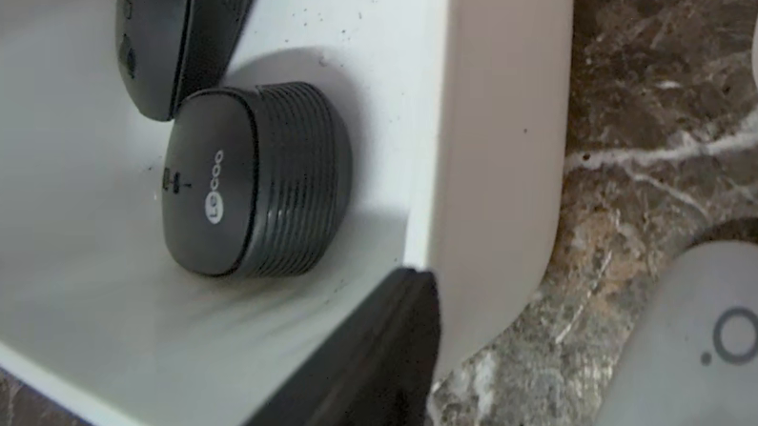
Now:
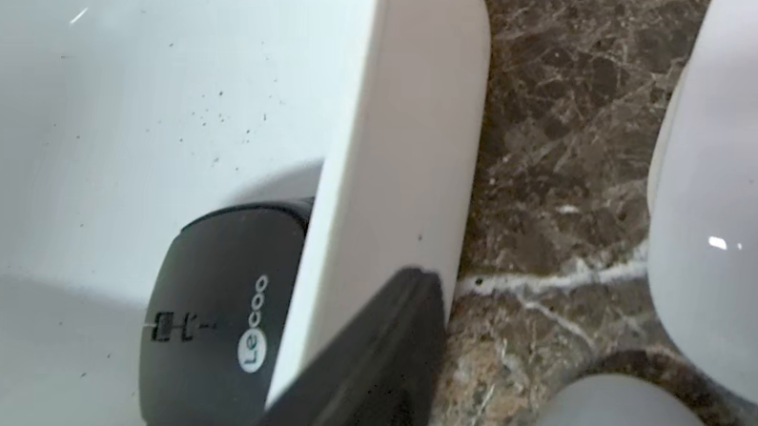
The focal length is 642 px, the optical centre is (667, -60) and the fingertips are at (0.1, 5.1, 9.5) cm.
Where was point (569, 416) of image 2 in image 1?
[690, 281]
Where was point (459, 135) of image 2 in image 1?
[552, 20]
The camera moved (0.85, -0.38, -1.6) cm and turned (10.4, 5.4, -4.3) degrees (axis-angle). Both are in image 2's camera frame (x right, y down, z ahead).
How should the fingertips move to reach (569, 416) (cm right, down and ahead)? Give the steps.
Same point in image 1: (690, 281)
Lens distortion: small, but non-square pixels can throw off triangulation
Estimated depth ≈ 15.0 cm
Right of the camera ≈ -2.3 cm
Down from the camera ≈ 10.4 cm
From the fingertips = (right, down, depth) - fingertips = (-2.3, 10.4, 15.0) - (0.1, 5.1, 9.5) = (-2.4, 5.3, 5.5) cm
Between the fingers? no
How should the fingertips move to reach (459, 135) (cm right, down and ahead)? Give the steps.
Same point in image 1: (552, 20)
Lens distortion: small, but non-square pixels can throw off triangulation
Estimated depth ≈ 17.6 cm
Right of the camera ≈ -5.7 cm
Down from the camera ≈ 5.0 cm
From the fingertips = (right, down, depth) - fingertips = (-5.7, 5.0, 17.6) - (0.1, 5.1, 9.5) = (-5.8, -0.1, 8.1) cm
Between the fingers? no
